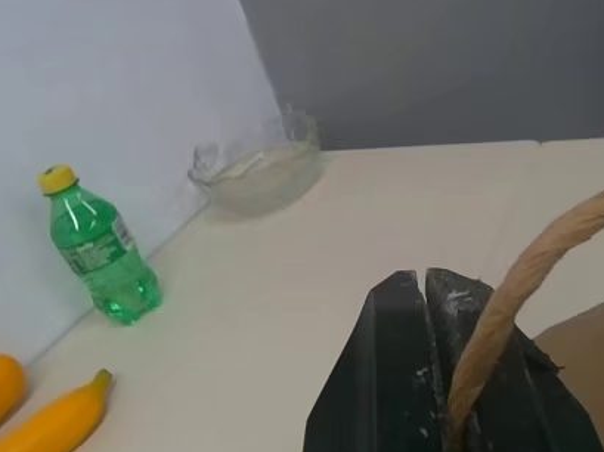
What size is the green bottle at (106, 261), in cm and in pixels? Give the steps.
Physical size ≈ 16.7 cm
Opposite edges: (49, 168), (141, 316)
Size in pixels = √((141 - 49)² + (316 - 168)²) = 174 px
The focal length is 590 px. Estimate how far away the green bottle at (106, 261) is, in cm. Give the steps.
Distance from the camera = focal length · physical size / size in pixels = 590 · 16.7 / 174 = 56.6 cm
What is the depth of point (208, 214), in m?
0.743
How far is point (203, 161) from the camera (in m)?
0.758
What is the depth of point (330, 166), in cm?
76.7
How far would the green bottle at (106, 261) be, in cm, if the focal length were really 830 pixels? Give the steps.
Distance from the camera = focal length · physical size / size in pixels = 830 · 16.7 / 174 = 79.7 cm
